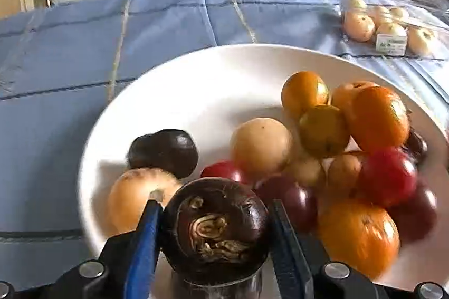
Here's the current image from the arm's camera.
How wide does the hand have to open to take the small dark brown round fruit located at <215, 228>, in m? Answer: roughly 0.04 metres
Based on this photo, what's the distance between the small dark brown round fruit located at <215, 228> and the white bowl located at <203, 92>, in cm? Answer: roughly 18 centimetres
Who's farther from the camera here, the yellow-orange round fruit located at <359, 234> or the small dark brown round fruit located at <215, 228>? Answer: the yellow-orange round fruit
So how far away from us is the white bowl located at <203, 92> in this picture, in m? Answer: roughly 0.27 metres
